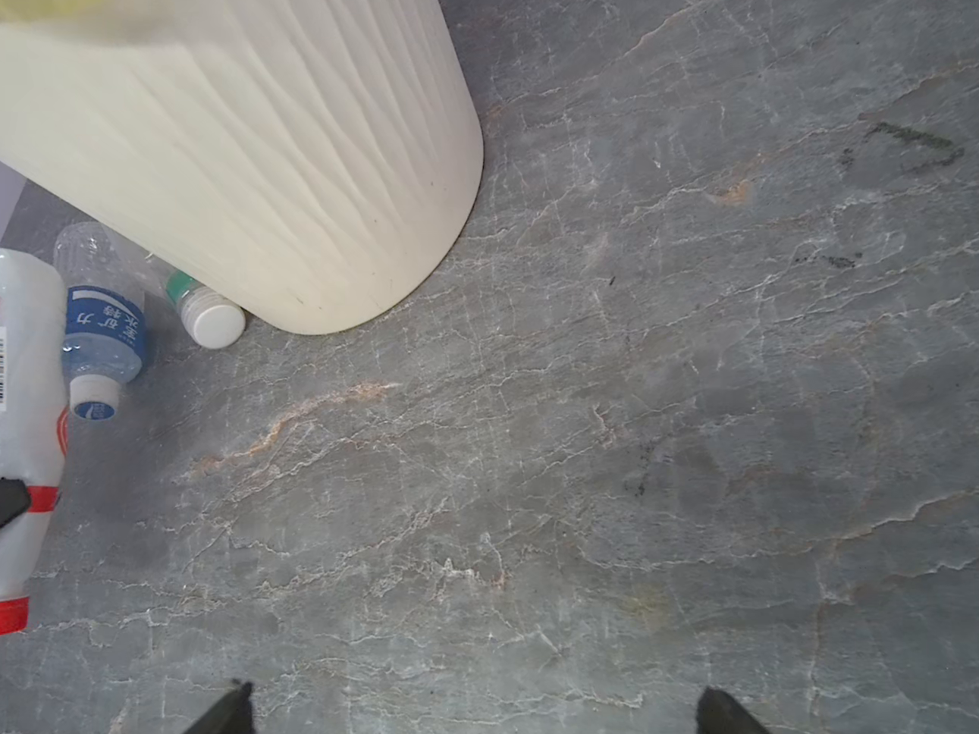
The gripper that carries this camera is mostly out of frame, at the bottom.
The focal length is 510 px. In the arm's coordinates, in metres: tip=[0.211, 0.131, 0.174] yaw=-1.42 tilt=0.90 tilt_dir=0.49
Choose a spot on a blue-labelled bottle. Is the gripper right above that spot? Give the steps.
Blue-labelled bottle: pixel (104, 337)
Going straight down, the gripper lands at: (605, 669)
Error right in the image: about -0.354 m
Error up in the image: about 0.216 m
Image right, in the arm's axes = (cos(yaw), sin(yaw)) = (cos(-1.42), sin(-1.42)) = (0.150, -0.989)
Image up, in the arm's axes = (-sin(yaw), cos(yaw)) = (0.989, 0.150)
Move = error right * image right + error up * image up = -0.354 * (0.150, -0.989) + 0.216 * (0.989, 0.150) = (0.161, 0.383) m
Goal = tip + move = (0.211, 0.131) + (0.161, 0.383) = (0.372, 0.514) m
Distance to move = sqrt(0.161^2 + 0.383^2) = 0.415 m
Lined up (within 0.02 m)? 0.415 >= 0.02, so no
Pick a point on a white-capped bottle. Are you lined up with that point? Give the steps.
White-capped bottle: pixel (210, 318)
Going straight down, the gripper lands at: (605, 669)
Error right in the image: about -0.256 m
Error up in the image: about 0.215 m
Image right, in the arm's axes = (cos(yaw), sin(yaw)) = (cos(-1.42), sin(-1.42)) = (0.150, -0.989)
Image up, in the arm's axes = (-sin(yaw), cos(yaw)) = (0.989, 0.150)
Move = error right * image right + error up * image up = -0.256 * (0.150, -0.989) + 0.215 * (0.989, 0.150) = (0.174, 0.285) m
Goal = tip + move = (0.211, 0.131) + (0.174, 0.285) = (0.385, 0.416) m
Distance to move = sqrt(0.174^2 + 0.285^2) = 0.334 m
Lined up (within 0.02 m)? 0.334 >= 0.02, so no
